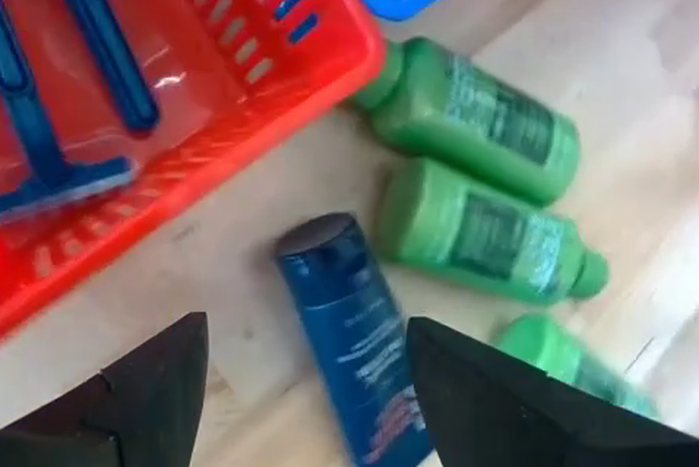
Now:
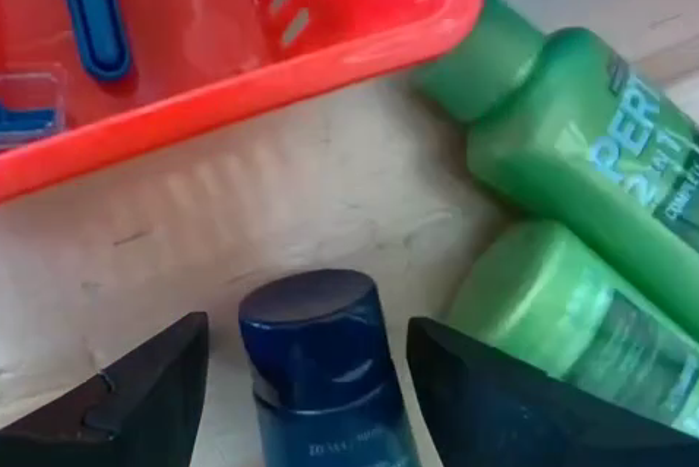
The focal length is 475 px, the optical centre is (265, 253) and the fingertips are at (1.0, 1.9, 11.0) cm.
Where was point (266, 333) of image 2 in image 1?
[296, 254]
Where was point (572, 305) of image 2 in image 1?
[445, 207]
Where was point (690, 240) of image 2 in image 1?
[511, 145]
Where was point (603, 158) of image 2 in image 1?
[453, 114]
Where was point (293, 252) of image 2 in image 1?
[283, 211]
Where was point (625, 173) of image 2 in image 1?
[466, 119]
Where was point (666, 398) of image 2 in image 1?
[510, 245]
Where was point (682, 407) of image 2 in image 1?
[519, 246]
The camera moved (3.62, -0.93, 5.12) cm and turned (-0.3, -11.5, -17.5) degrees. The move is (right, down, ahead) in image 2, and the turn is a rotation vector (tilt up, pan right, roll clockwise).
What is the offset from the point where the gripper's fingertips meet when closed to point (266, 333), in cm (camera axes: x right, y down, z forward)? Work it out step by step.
Same point in image 1: (296, 254)
Lens distortion: small
With the camera's turn undone = (296, 254) rotated by (0.3, 11.5, 17.5) degrees = (391, 276)
Shift in x = 391 − 266 = 125 px
Pixels from centre = 391 − 265 = 126 px
Depth = (focal length × move right − pixels from centre × move ahead) ÷ shift = (475 × 3.62 − 126 × 5.12) ÷ 125 = (1719.5 − 645.12) ÷ 125 = 1074.38 ÷ 125 = 8.6 cm
Right of the camera = (x − centre x) × depth ÷ focal length = (266 − 265) × 8.6 ÷ 475 = 0.0 cm
Down from the camera = (y − centre y) × depth ÷ focal length = (333 − 253) × 8.6 ÷ 475 = 1.4 cm
From the fingertips = (right, down, depth) − fingertips = (0.0, 1.4, 8.6) − (1.0, 1.9, 11.0) = (-1.0, -0.5, -2.4) cm
Is that point where the fingertips would close? maybe
